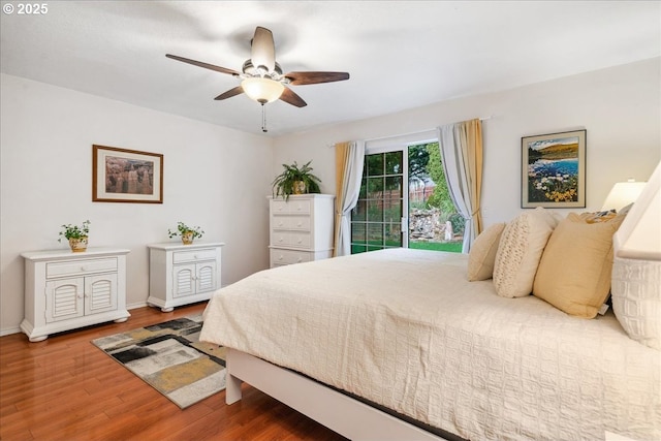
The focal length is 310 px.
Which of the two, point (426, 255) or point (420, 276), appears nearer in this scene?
point (420, 276)

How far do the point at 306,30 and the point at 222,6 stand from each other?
57 centimetres

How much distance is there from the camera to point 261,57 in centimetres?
218

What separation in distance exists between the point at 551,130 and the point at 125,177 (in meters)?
4.66

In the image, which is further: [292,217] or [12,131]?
[292,217]

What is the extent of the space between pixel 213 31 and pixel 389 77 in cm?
161

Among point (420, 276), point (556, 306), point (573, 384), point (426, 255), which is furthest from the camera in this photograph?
point (426, 255)

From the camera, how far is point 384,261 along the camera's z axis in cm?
242

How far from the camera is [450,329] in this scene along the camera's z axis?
43.4 inches

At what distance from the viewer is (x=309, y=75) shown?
2.29 meters

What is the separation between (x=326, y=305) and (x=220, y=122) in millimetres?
3876

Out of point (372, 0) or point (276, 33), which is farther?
point (276, 33)

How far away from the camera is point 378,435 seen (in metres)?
1.27

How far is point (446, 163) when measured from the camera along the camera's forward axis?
3568mm

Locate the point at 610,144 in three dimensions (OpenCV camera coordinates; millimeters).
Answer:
(2466, -672, 2734)

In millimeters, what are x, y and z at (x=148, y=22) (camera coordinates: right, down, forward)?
(-1247, -1357, 2127)

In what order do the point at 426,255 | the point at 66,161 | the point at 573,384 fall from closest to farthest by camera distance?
1. the point at 573,384
2. the point at 426,255
3. the point at 66,161

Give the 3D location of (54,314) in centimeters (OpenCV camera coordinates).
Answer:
(-256, 87, 288)

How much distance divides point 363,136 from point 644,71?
110 inches

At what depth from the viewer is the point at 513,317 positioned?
1093mm

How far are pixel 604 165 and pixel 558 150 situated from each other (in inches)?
15.0

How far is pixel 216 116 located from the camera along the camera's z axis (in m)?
4.20

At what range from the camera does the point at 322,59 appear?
2.64 metres
